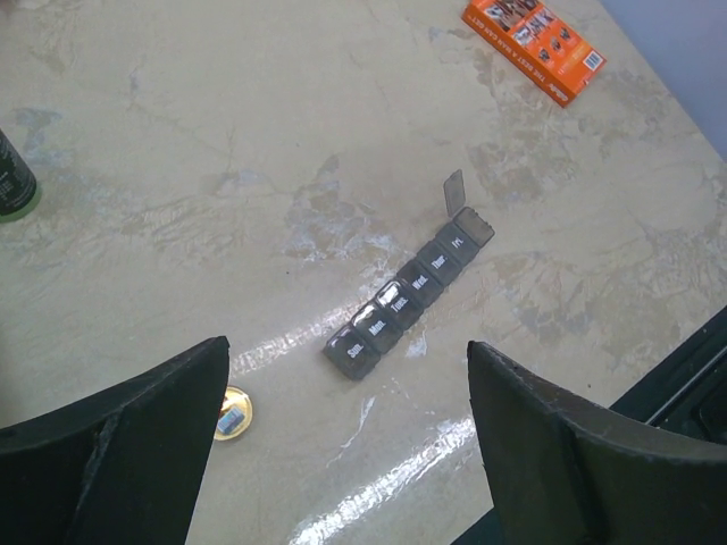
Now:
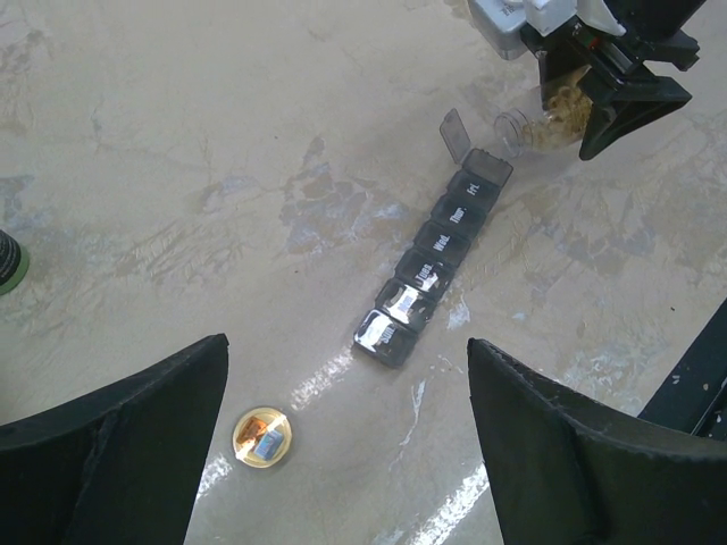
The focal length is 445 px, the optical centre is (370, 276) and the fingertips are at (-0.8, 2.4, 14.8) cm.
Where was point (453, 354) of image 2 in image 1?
[404, 380]
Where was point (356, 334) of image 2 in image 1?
[327, 342]
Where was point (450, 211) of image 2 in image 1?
[433, 256]
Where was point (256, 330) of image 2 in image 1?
[239, 317]
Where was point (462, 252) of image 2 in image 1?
[435, 294]
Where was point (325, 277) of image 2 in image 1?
[311, 284]
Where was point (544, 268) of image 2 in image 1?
[497, 325]
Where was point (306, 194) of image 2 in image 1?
[312, 205]
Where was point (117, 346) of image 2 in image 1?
[108, 299]
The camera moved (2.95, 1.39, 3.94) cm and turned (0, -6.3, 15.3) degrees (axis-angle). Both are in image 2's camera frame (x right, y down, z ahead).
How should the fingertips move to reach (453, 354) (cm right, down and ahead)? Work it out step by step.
Same point in image 1: (404, 380)
Lens distortion: small
With the camera's turn undone = (404, 380) rotated by (0, 6.3, -15.3) degrees = (480, 362)
Parallax in x = 480 - 453 = 27 px
Pixels from centre = 480 - 370 = 110 px
Depth = (focal length * move right - pixels from centre * move ahead) / parallax = (445 * 2.95 - 110 * 3.94) / 27 = (1312.75 - 433.4) / 27 = 879.35 / 27 = 32.6 cm
Right of the camera = (x - centre x) * depth / focal length = (453 - 370) * 32.6 / 445 = 6.1 cm
Down from the camera = (y - centre y) * depth / focal length = (354 - 276) * 32.6 / 445 = 5.7 cm
Offset = (right, down, depth) - fingertips = (6.1, 5.7, 32.6) - (-0.8, 2.4, 14.8) = (6.9, 3.3, 17.8) cm
Between the fingers? no
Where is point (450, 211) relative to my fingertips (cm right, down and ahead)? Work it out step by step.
Same point in image 1: (433, 256)
Lens distortion: small
With the camera's turn undone = (433, 256) rotated by (0, 6.3, -15.3) degrees = (476, 233)
Parallax in x = 476 - 450 = 26 px
Pixels from centre = 476 - 370 = 106 px
Depth = (focal length * move right - pixels from centre * move ahead) / parallax = (445 * 2.95 - 106 * 3.94) / 26 = (1312.75 - 417.64) / 26 = 895.11 / 26 = 34.4 cm
Right of the camera = (x - centre x) * depth / focal length = (450 - 370) * 34.4 / 445 = 6.2 cm
Down from the camera = (y - centre y) * depth / focal length = (211 - 276) * 34.4 / 445 = -5.0 cm
Offset = (right, down, depth) - fingertips = (6.2, -5.0, 34.4) - (-0.8, 2.4, 14.8) = (7.0, -7.4, 19.6) cm
Between the fingers? no
